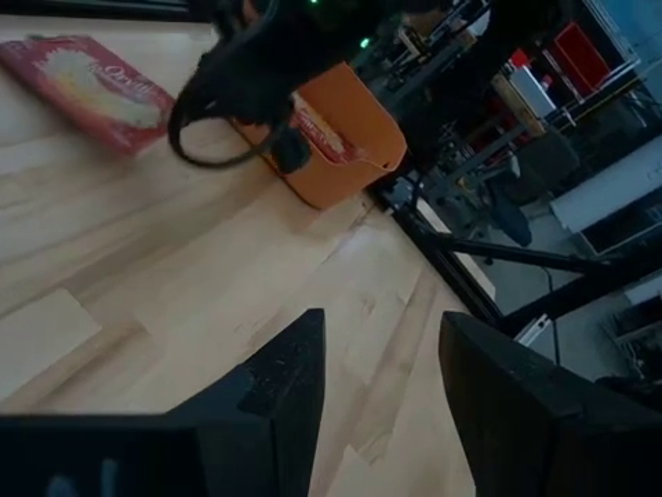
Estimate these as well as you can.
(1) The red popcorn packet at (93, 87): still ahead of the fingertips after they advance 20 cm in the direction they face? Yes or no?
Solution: Yes
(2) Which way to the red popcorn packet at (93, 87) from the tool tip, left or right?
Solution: Left, as far as I can tell.
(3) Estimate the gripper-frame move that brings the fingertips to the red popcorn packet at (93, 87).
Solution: It's 25.7 cm left, 5.9 cm up and 36.0 cm forward in the gripper's frame.
